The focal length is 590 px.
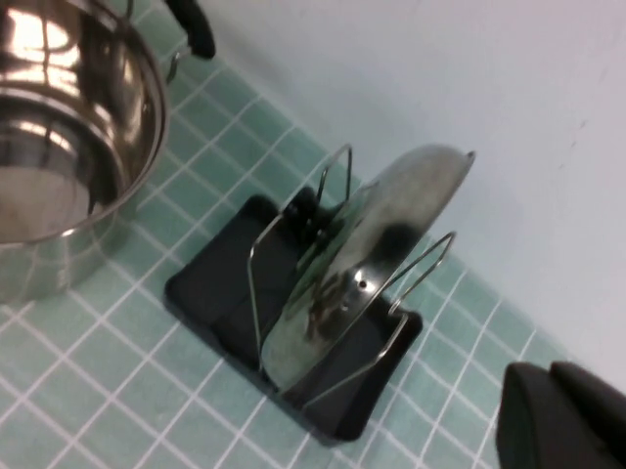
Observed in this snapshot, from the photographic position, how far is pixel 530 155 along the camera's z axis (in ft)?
1.632

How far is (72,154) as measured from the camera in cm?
52.2

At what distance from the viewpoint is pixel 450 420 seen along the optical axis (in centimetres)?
55.3

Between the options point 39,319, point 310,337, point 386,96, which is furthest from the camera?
point 386,96

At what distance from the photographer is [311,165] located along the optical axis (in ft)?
2.033

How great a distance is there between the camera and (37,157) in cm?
51.3

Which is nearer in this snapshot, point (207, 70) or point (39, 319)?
point (39, 319)

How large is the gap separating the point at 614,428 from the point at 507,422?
26 mm

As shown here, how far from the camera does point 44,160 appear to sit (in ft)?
1.687

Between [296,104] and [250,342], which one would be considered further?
[296,104]

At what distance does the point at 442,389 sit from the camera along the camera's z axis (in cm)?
56.4

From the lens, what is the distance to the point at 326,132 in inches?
24.50

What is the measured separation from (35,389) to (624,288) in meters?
0.499

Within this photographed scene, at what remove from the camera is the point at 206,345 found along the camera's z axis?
50.1cm

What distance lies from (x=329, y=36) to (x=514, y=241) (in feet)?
0.856

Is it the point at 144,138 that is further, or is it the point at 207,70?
the point at 207,70

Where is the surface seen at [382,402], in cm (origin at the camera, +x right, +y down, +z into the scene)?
(6.5, 14.0, 53.6)

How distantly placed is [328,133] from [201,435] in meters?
0.325

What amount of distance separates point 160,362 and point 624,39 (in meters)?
0.408

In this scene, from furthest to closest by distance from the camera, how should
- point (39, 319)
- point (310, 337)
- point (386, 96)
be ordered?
1. point (386, 96)
2. point (39, 319)
3. point (310, 337)

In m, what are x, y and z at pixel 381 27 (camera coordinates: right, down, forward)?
(0.059, -0.182, 0.495)

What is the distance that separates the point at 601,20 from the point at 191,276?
36.5 cm

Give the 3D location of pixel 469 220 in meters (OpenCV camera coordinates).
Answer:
(0.157, -0.027, 0.590)
